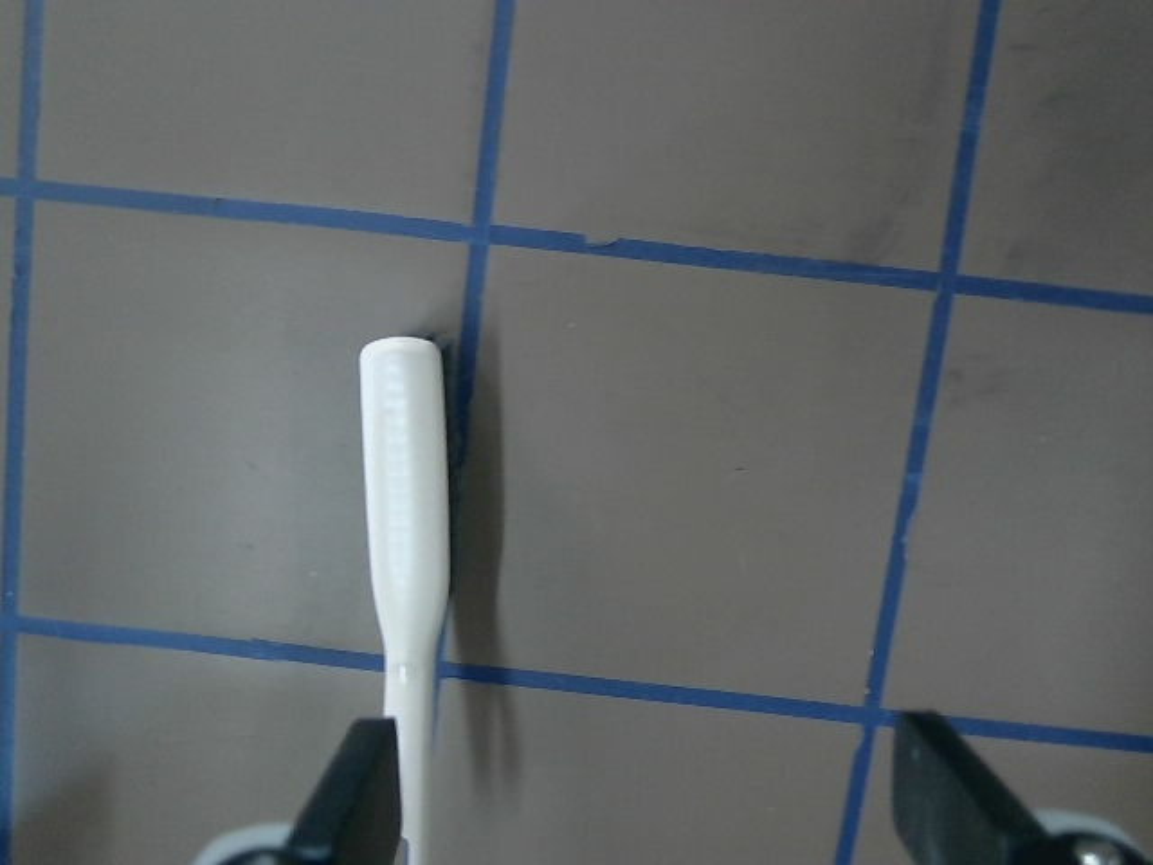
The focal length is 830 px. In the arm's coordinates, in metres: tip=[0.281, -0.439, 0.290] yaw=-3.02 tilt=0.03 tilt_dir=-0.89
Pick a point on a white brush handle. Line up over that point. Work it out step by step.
White brush handle: pixel (402, 379)
Where the gripper would land: (615, 506)
Error right in the image: about -0.099 m
Error up in the image: about 0.071 m
Image right, in the arm's axes = (cos(yaw), sin(yaw)) = (cos(-3.02), sin(-3.02)) = (-0.993, -0.121)
Image up, in the arm's axes = (-sin(yaw), cos(yaw)) = (0.121, -0.993)
Move = error right * image right + error up * image up = -0.099 * (-0.993, -0.121) + 0.071 * (0.121, -0.993) = (0.107, -0.059) m
Target = tip + move = (0.281, -0.439) + (0.107, -0.059) = (0.388, -0.498) m
Distance to move = sqrt(0.107^2 + (-0.059)^2) = 0.122 m
Lined up already (within 0.02 m)? 0.122 >= 0.02, so no
